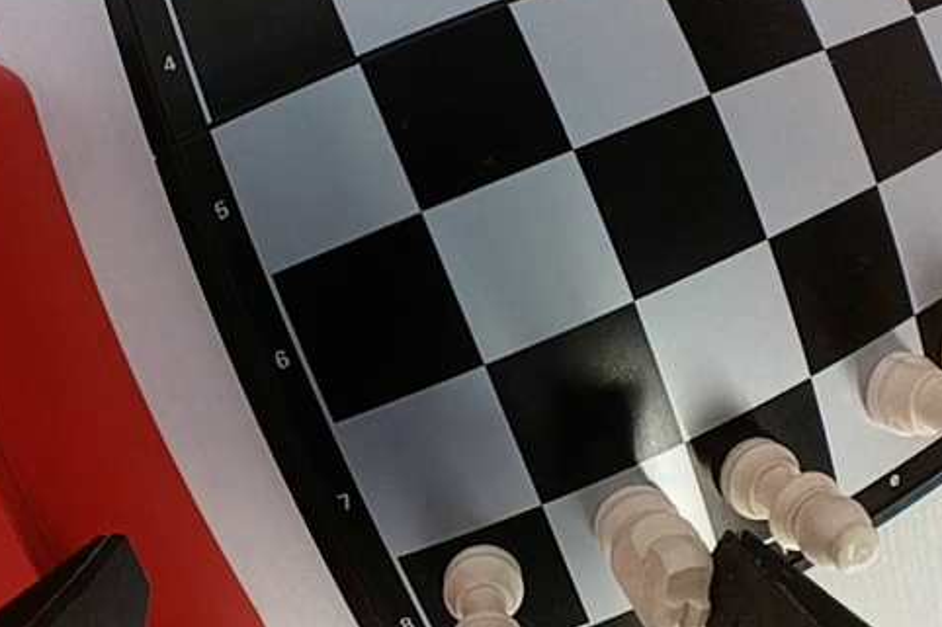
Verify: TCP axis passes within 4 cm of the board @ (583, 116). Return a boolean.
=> False
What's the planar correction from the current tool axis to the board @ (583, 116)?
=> 3.1 cm right, 5.6 cm up.
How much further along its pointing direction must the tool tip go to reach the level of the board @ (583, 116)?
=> 6.2 cm.
